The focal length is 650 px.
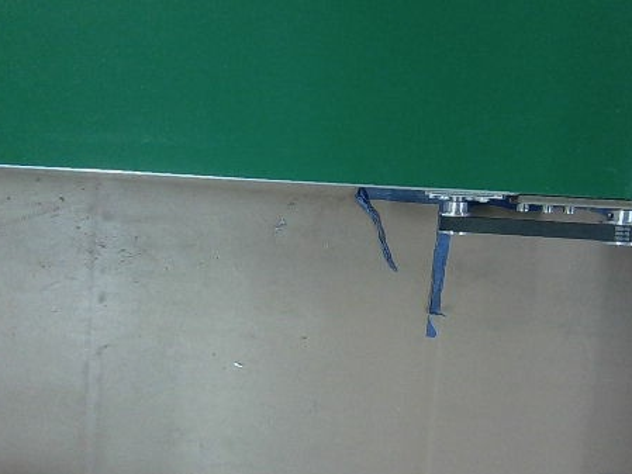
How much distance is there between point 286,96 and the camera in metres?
0.403

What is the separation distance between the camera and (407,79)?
0.398 metres

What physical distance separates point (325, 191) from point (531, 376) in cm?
20.2

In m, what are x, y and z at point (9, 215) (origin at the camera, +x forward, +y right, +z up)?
(0.490, -0.224, 0.015)

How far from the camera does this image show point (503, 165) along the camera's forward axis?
15.57 inches

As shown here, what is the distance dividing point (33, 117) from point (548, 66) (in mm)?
316

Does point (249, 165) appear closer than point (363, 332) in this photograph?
Yes

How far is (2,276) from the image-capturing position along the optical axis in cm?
49.2

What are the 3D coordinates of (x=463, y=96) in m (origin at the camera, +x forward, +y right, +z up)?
(0.396, 0.090, 0.085)

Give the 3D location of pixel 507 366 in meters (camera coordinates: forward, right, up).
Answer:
(0.471, 0.140, -0.095)

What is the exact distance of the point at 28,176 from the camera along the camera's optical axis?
0.488 meters

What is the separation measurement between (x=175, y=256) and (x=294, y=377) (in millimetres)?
125

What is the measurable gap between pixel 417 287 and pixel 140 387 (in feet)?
0.717

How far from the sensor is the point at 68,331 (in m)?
0.491

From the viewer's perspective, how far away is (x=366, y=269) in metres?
0.475

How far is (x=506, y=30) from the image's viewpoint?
39.3cm

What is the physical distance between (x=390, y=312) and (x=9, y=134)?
27.8cm

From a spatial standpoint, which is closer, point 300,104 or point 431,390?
point 300,104

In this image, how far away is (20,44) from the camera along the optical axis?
41.3 centimetres

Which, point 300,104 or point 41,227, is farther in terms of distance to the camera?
point 41,227

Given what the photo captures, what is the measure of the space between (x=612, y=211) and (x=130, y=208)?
0.329 meters
